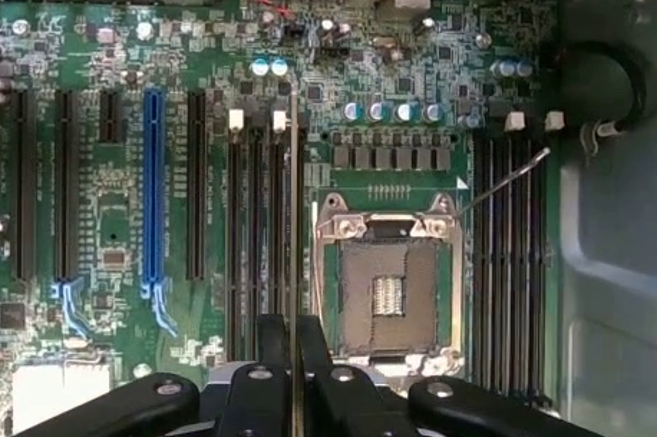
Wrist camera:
depth of the empty CPU socket
Give it in cm. Answer: 28.1
From this photo, how wide is the empty CPU socket? Give it in cm. Answer: 4.7
